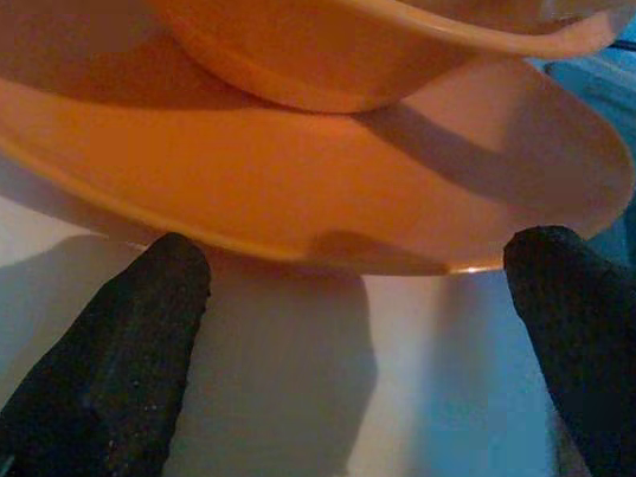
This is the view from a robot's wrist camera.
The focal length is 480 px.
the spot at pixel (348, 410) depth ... 9.8 cm
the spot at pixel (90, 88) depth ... 11.7 cm
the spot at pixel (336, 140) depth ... 14.9 cm
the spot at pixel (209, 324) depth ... 10.0 cm
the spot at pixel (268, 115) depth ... 14.3 cm
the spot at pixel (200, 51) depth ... 12.5 cm
